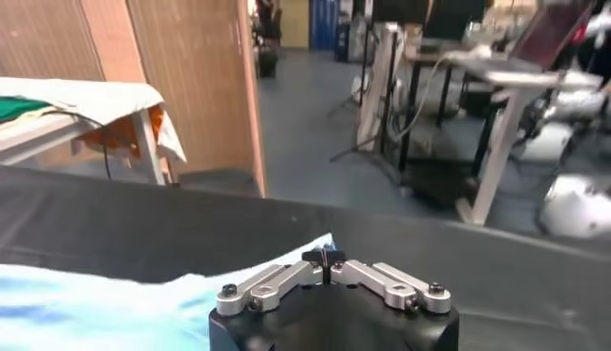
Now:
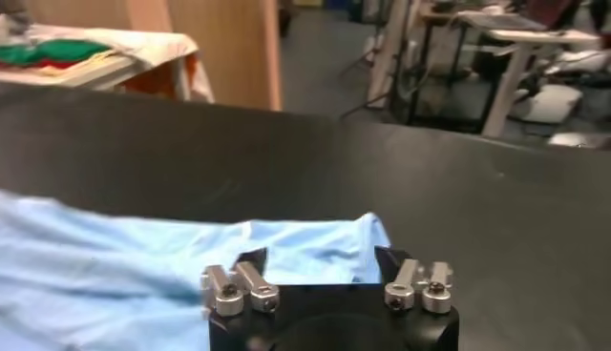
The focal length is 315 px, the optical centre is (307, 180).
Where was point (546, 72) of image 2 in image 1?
[544, 114]
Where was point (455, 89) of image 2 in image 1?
[445, 127]
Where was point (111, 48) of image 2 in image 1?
[49, 104]
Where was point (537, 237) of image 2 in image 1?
out of view
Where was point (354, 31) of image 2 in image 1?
[341, 72]
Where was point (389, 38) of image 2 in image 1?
[375, 79]
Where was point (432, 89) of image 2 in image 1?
[422, 128]
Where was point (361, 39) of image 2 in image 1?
[348, 79]
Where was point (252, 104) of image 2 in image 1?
[233, 151]
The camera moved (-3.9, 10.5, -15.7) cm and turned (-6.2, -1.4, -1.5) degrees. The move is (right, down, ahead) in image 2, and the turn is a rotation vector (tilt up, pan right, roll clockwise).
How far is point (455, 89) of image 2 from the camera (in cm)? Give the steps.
In image 1: (445, 127)
Lens distortion: small
With the camera's turn undone = (445, 127) rotated by (6.2, 1.4, 1.5) degrees = (460, 94)
Parallax in x = 460 - 455 = 5 px, too small to triangulate
Depth ≈ 302.2 cm
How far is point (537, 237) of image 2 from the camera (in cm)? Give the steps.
In image 1: out of view, so can't triangulate
Depth ≈ 34.6 cm
